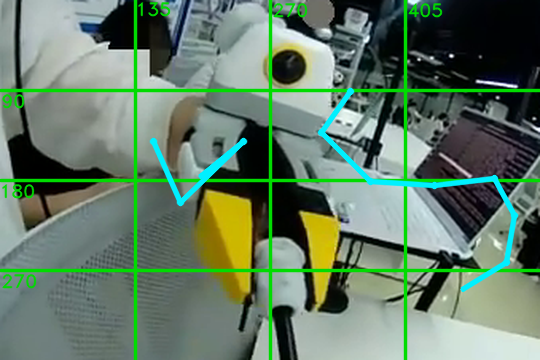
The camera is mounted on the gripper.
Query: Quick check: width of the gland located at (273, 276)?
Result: approx. 1.9 cm
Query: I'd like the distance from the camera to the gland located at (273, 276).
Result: approx. 12.7 cm
